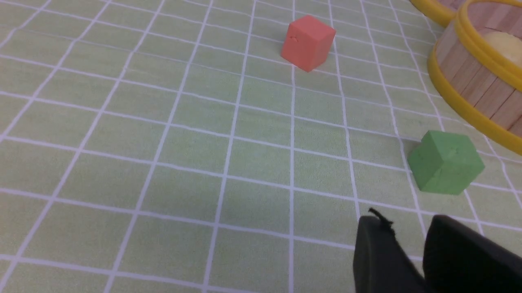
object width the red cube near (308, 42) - 5 centimeters
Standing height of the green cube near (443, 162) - 3 centimeters
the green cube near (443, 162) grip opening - 6 centimeters
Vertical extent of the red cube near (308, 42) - 4 centimeters
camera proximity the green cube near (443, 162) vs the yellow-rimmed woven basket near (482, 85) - the green cube
